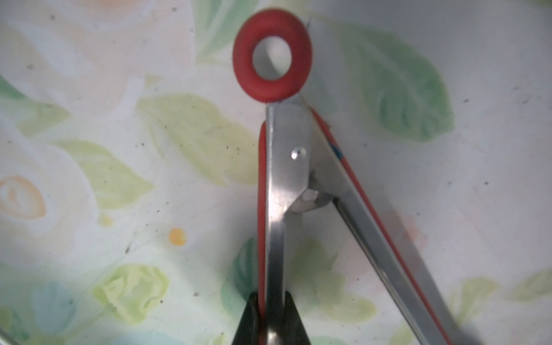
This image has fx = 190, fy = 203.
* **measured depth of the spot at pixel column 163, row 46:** 6.7cm
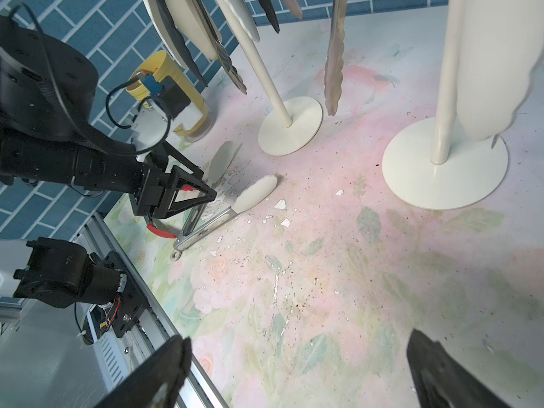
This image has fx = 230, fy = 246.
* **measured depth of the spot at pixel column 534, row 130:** 25.8cm
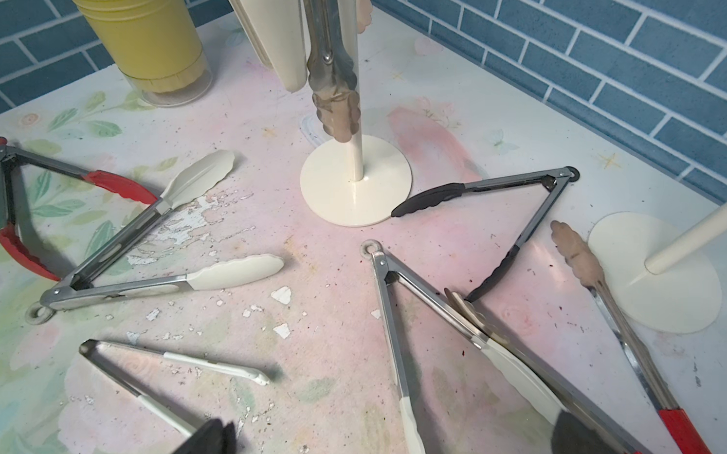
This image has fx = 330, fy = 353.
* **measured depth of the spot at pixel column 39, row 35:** 53.0cm
